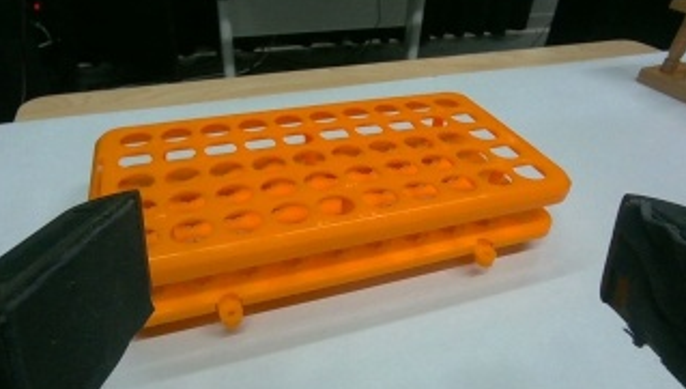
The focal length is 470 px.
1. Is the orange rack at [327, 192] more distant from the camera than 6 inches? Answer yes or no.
yes
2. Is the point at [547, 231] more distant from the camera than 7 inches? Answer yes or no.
yes
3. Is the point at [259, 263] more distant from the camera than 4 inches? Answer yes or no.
yes
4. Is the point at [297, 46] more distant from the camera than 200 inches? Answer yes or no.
no
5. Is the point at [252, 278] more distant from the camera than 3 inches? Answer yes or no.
yes
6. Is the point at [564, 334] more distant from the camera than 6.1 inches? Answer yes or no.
yes
